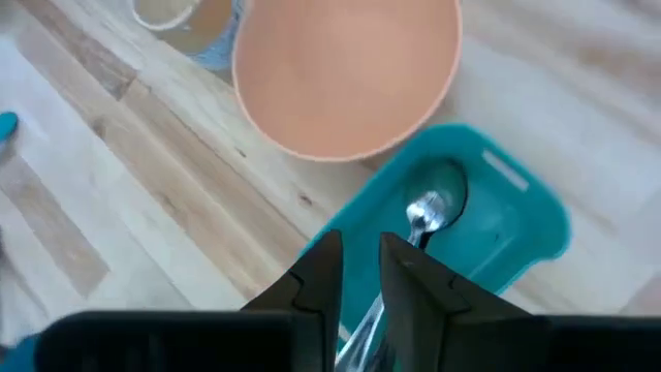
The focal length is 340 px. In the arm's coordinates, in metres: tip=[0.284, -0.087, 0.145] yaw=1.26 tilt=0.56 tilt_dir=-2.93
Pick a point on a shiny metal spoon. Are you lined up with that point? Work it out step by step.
Shiny metal spoon: pixel (426, 211)
Where the gripper would land: (405, 234)
Error right in the image ~ 0.017 m
Error up in the image ~ 0.017 m
Image right, in the arm's axes = (cos(yaw), sin(yaw)) = (cos(1.26), sin(1.26)) = (0.306, 0.952)
Image up, in the arm's axes = (-sin(yaw), cos(yaw)) = (-0.952, 0.306)
Move = error right * image right + error up * image up = 0.017 * (0.306, 0.952) + 0.017 * (-0.952, 0.306) = (-0.011, 0.021) m
Goal = tip + move = (0.284, -0.087) + (-0.011, 0.021) = (0.273, -0.066) m
Distance to move = sqrt((-0.011)**2 + 0.021**2) = 0.024 m
Lined up (within 0.02 m)? 0.024 >= 0.02, so no
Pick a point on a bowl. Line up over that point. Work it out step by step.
Bowl: pixel (345, 66)
Where the gripper would land: (405, 234)
Error right in the image ~ -0.043 m
Error up in the image ~ 0.136 m
Image right, in the arm's axes = (cos(yaw), sin(yaw)) = (cos(1.26), sin(1.26)) = (0.306, 0.952)
Image up, in the arm's axes = (-sin(yaw), cos(yaw)) = (-0.952, 0.306)
Move = error right * image right + error up * image up = -0.043 * (0.306, 0.952) + 0.136 * (-0.952, 0.306) = (-0.143, 0.001) m
Goal = tip + move = (0.284, -0.087) + (-0.143, 0.001) = (0.141, -0.086) m
Distance to move = sqrt((-0.143)**2 + 0.001**2) = 0.143 m
Lined up before moving (within 0.02 m)? 0.143 >= 0.02, so no
